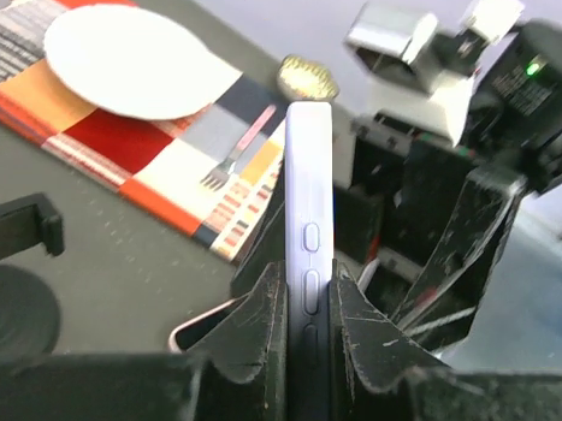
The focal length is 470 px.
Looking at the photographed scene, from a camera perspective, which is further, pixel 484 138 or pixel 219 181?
pixel 219 181

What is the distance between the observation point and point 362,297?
4.28 inches

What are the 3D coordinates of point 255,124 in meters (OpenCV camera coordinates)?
(-0.035, -0.121, 0.669)

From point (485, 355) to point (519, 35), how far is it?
0.445m

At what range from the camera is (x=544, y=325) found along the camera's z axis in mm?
647

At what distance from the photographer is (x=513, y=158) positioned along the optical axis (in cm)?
28.4

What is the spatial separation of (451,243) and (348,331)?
0.475ft

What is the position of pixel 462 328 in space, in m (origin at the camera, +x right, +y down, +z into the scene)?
(0.098, 0.064, 0.247)

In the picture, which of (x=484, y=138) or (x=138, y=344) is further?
(x=138, y=344)

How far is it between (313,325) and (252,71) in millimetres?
678

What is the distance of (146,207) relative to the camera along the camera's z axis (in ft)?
1.696

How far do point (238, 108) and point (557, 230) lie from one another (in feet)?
1.905

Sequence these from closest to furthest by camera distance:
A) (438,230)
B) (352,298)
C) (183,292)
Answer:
1. (352,298)
2. (438,230)
3. (183,292)

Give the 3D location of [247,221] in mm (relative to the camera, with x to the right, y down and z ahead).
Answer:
(-39, 14, 562)

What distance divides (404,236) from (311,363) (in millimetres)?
186

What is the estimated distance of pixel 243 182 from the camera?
23.51 inches

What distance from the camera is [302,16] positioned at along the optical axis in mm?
785

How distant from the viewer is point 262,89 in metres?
0.721

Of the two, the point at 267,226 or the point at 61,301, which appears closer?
the point at 267,226

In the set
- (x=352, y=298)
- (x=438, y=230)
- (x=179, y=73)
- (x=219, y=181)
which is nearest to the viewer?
(x=352, y=298)

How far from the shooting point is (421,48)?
8.15 inches

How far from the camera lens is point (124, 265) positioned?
47.6 cm

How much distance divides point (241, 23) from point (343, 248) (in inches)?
25.90
